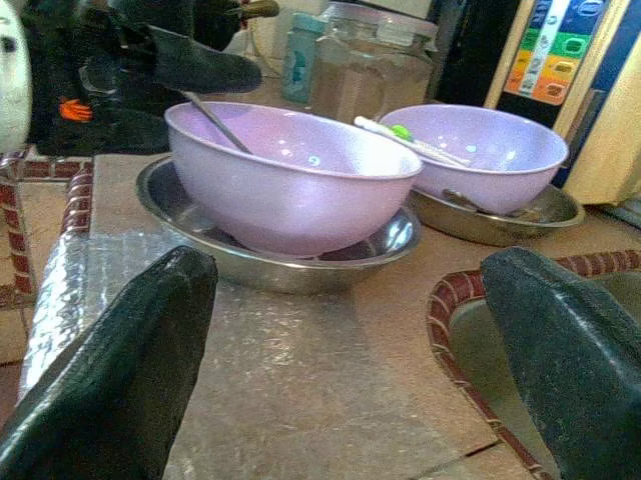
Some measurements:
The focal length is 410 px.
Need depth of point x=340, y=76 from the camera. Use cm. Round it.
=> Around 44 centimetres.
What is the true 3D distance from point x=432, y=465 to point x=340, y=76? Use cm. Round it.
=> Roughly 39 centimetres in a straight line.
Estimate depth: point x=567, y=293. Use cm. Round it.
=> That's 7 centimetres.
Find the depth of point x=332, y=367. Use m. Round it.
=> I'd say 0.17 metres.
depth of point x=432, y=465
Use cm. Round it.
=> Approximately 14 centimetres.
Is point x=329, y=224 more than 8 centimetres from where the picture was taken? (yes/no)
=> yes
